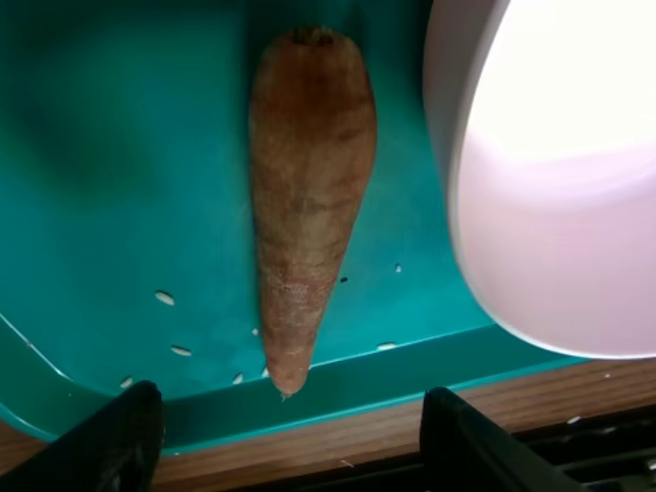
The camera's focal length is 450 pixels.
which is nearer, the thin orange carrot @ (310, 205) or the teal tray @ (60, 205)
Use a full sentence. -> Between the thin orange carrot @ (310, 205) and the teal tray @ (60, 205), the one closer to the camera is the thin orange carrot.
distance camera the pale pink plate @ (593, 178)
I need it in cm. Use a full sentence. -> The pale pink plate @ (593, 178) is at a depth of 12 cm.
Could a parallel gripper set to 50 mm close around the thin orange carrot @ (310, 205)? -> yes
